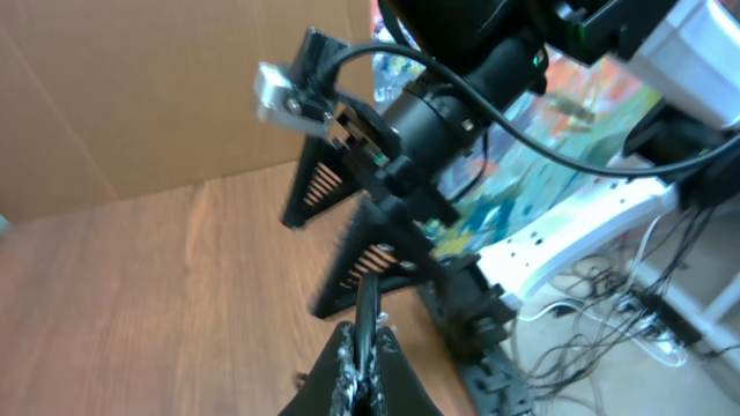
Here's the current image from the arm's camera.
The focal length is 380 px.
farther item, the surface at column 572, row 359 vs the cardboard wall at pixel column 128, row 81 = surface at column 572, row 359
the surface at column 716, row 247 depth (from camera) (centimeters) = 153.3
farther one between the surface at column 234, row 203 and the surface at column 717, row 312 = surface at column 717, row 312
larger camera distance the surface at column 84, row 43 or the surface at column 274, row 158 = surface at column 274, row 158
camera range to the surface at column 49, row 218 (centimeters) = 78.7
